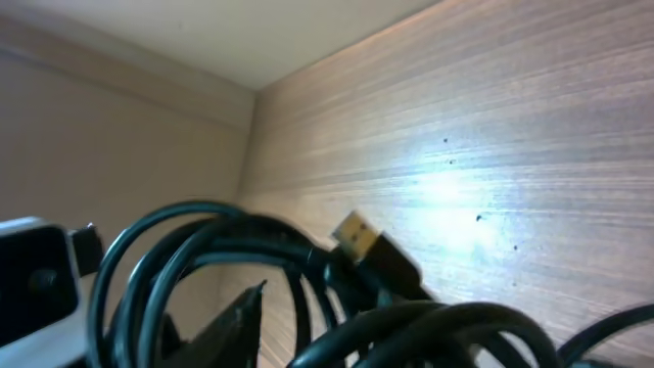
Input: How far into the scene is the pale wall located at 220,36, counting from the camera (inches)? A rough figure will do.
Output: 25 inches
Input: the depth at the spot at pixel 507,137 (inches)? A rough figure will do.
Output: 13 inches
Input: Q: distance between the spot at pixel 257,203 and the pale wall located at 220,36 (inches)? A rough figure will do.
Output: 14 inches
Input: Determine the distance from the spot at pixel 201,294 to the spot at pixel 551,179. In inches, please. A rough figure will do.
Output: 31 inches
